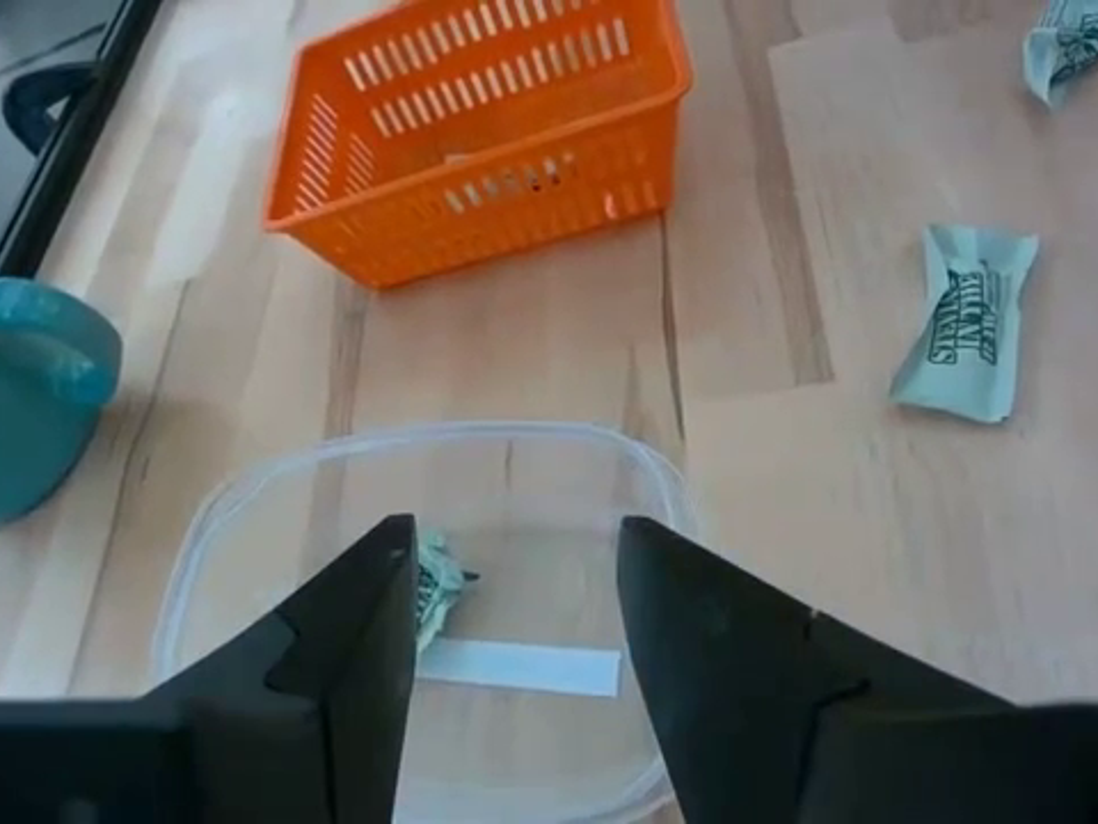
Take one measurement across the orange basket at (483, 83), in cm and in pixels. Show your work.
Physical span ≈ 15.2 cm
Opposite edges: (272, 180), (688, 64)
Span in pixels = √((688 − 272)² + (180 − 64)²) = 432 px
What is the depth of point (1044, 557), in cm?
17.3
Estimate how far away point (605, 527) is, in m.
0.22
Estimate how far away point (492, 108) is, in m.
0.33
